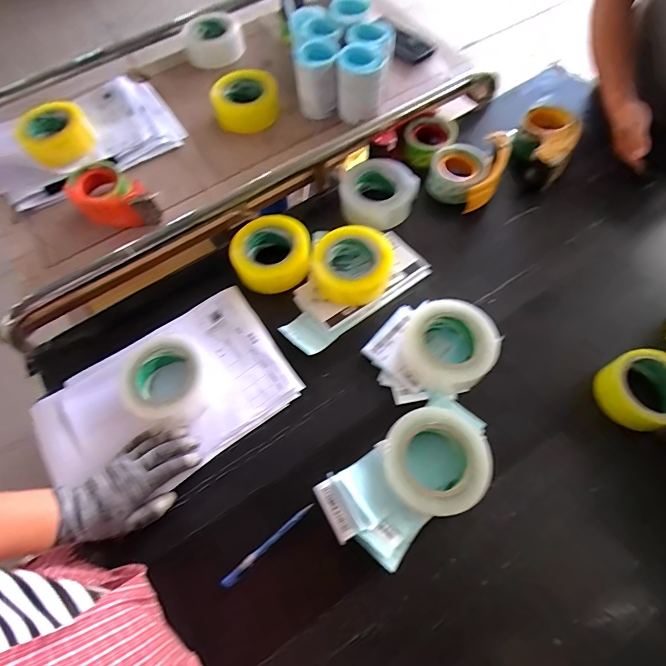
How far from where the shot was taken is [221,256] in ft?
2.217

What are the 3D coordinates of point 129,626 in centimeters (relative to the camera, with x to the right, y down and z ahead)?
(-13.8, 20.0, 26.8)

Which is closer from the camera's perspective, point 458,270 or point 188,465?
point 188,465

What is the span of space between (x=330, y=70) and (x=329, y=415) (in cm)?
60.2

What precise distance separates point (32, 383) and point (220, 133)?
0.548 metres

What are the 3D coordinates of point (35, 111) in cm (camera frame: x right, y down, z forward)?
(-52.9, -39.3, 70.1)

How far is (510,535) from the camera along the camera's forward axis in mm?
478

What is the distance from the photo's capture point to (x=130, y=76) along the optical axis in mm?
784

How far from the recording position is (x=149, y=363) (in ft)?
1.892

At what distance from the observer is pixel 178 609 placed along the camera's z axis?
45.4 cm

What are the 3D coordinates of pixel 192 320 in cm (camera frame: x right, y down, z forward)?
(-22.4, -2.1, 62.9)

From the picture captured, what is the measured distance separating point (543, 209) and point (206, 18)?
0.768 meters

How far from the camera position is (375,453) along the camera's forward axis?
52.4 centimetres

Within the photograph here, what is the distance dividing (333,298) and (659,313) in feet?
1.686

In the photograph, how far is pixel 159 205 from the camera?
2.187 feet

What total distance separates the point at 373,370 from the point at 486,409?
0.535ft

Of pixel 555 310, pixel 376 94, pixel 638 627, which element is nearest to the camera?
pixel 638 627

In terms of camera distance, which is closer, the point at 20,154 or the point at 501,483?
the point at 501,483

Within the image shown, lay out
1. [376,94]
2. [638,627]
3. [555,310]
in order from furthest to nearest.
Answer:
1. [376,94]
2. [555,310]
3. [638,627]

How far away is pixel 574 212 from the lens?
0.670 m

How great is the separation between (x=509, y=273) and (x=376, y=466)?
0.376 metres

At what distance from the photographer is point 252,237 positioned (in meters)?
0.647

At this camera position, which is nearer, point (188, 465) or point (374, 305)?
point (188, 465)
